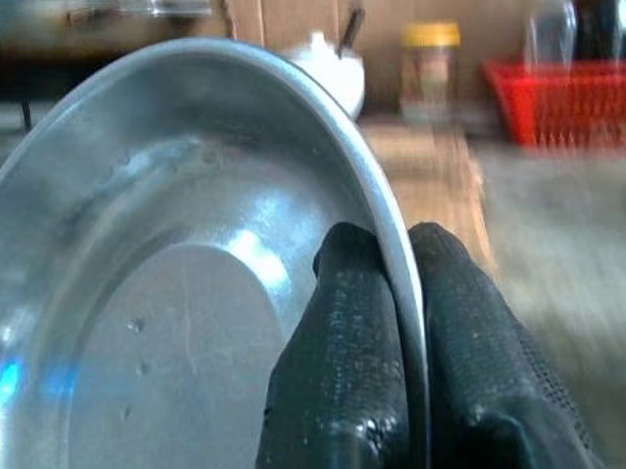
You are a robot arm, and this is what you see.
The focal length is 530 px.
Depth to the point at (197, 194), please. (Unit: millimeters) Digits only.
158

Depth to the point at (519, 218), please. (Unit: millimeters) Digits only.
353

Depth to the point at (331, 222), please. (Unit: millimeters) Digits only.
127

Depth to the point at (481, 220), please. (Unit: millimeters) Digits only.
326

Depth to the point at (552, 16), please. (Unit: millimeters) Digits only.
468

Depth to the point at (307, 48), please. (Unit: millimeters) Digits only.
620

